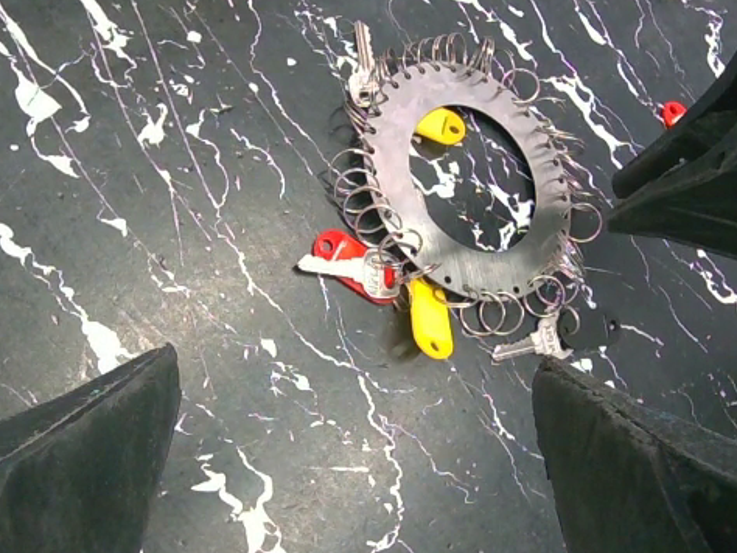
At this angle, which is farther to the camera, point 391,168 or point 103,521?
point 391,168

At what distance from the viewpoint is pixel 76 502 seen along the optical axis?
95 millimetres

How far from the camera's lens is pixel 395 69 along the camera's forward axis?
1.112 feet

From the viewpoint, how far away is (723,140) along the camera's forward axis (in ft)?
0.89

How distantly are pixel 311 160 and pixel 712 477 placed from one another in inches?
9.94

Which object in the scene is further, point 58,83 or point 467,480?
point 467,480

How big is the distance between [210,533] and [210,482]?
2.0cm

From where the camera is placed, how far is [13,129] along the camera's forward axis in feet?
0.81

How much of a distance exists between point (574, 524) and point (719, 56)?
0.48 m

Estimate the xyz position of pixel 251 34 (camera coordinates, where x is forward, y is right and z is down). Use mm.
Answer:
(306, -59, -121)

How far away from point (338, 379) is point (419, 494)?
0.217ft

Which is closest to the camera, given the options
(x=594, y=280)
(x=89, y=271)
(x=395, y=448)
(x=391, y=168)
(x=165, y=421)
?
(x=165, y=421)

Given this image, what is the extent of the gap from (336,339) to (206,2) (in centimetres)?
17.8

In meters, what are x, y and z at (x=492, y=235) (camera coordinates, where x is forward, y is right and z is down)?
(0.339, 0.068, -0.023)

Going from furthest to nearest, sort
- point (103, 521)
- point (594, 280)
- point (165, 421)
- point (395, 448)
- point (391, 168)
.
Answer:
point (594, 280), point (391, 168), point (395, 448), point (165, 421), point (103, 521)

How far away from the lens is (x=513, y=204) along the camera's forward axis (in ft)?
1.15

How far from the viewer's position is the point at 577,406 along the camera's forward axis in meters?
0.12

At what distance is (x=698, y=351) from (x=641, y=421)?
0.33m

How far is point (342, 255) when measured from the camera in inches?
11.58

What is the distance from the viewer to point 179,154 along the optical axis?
10.83 inches

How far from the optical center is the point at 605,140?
0.40m

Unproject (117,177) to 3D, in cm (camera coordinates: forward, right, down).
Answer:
(26.1, -10.8, -4.3)

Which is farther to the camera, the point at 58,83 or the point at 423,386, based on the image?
the point at 423,386
